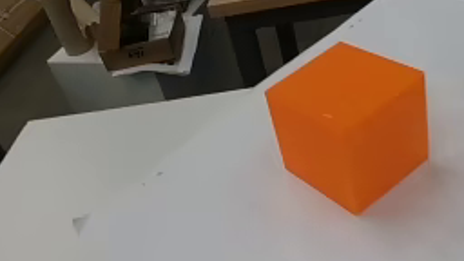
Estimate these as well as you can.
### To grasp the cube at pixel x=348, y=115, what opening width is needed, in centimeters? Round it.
8

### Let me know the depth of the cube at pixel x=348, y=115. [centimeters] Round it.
23

